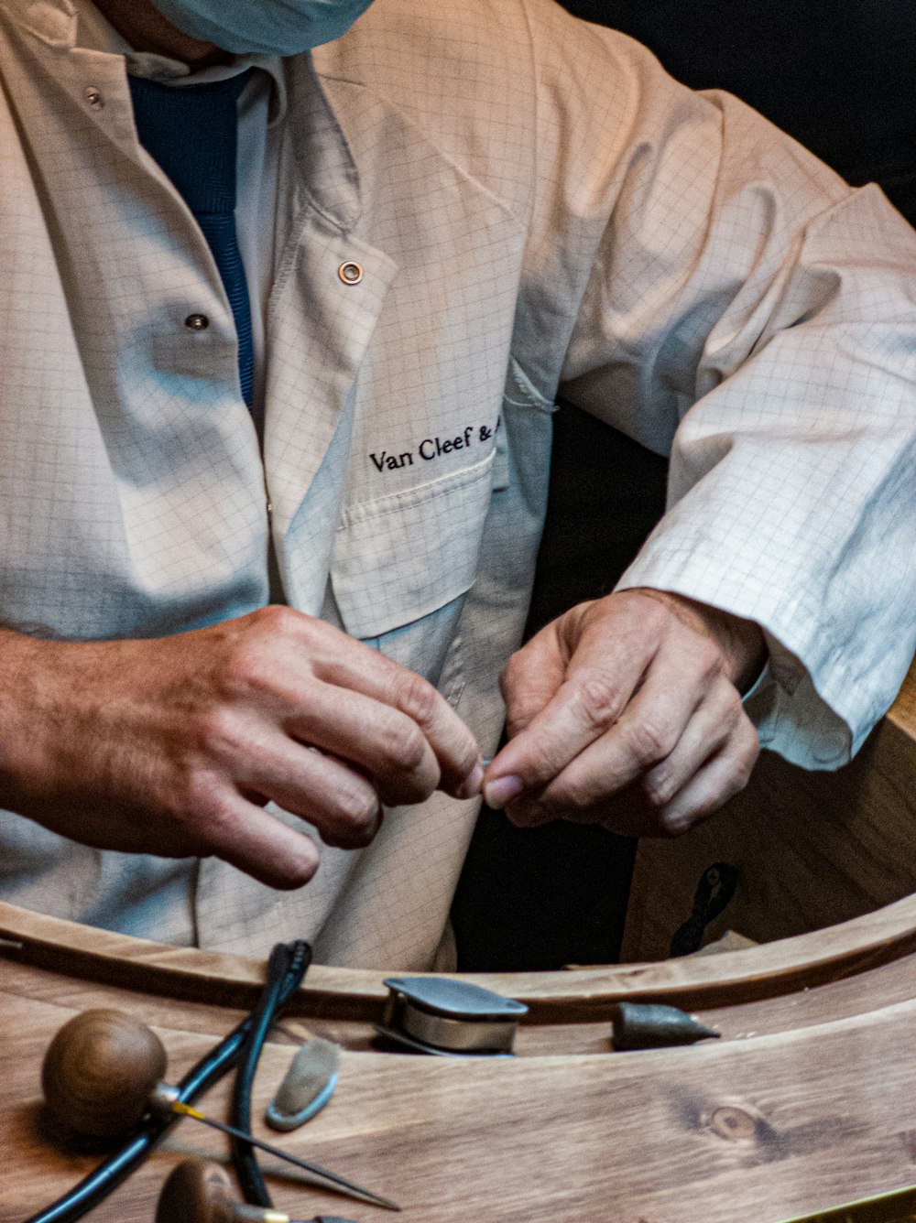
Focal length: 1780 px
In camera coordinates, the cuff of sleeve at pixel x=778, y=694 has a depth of 115.7 centimeters.
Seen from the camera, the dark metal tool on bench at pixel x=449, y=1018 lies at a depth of 79.3 centimeters.
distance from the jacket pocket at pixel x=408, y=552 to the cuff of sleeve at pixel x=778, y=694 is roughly 27.4 centimeters
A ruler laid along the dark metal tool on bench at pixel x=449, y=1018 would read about 6.0 centimeters.
